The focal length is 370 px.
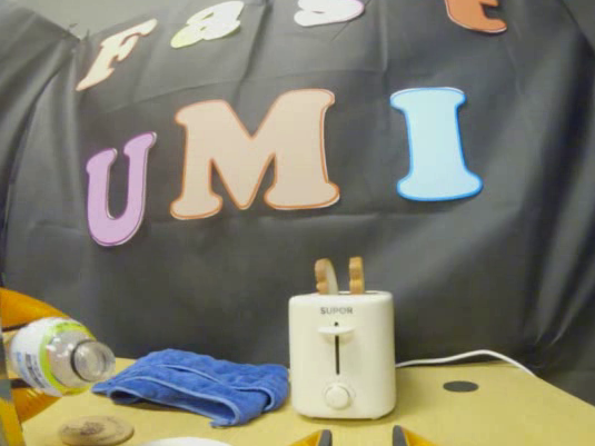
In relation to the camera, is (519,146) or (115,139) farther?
(115,139)

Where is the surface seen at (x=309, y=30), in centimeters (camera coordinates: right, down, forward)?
(0.3, -61.6, 86.5)

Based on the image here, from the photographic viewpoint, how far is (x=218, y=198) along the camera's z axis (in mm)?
807

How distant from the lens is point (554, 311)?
0.55 m

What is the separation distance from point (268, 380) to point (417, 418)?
23.0 cm

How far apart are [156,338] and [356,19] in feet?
3.59

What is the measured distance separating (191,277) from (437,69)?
81.8 centimetres

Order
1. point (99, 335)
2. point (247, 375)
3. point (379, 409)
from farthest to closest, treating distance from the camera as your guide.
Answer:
point (99, 335) → point (247, 375) → point (379, 409)

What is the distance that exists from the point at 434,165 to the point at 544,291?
0.38 m

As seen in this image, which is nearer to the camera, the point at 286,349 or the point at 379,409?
the point at 379,409

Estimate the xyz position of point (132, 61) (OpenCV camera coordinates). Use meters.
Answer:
(-0.581, -0.645, 1.014)

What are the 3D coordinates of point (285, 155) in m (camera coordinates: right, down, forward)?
(-0.031, -0.174, 0.789)

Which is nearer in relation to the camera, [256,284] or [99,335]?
[256,284]

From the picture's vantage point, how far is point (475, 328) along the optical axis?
0.61 metres

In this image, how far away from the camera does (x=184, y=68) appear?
3.036 feet

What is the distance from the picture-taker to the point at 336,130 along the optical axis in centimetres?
77.7

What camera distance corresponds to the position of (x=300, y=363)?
1.329 feet

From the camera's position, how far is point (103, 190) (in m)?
0.94

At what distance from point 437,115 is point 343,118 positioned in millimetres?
212

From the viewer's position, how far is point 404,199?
72.0 cm

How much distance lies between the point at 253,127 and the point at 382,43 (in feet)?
1.34

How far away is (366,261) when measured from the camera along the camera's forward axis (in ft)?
2.37

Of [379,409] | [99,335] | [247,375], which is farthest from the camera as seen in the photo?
[99,335]
